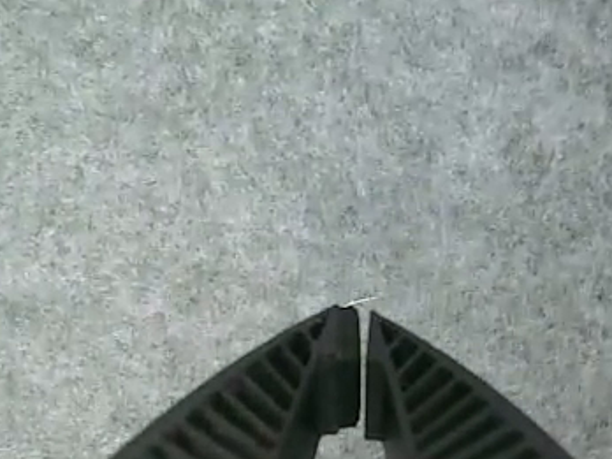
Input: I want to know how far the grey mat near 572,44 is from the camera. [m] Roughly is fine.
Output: Approximately 0.23 m
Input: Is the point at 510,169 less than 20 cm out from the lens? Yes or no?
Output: No
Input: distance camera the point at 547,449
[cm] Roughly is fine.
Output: Approximately 10 cm
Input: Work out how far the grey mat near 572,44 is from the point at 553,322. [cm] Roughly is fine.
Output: Approximately 9 cm
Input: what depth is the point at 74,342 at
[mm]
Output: Approximately 268 mm
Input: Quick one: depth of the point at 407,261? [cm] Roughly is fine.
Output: Approximately 25 cm
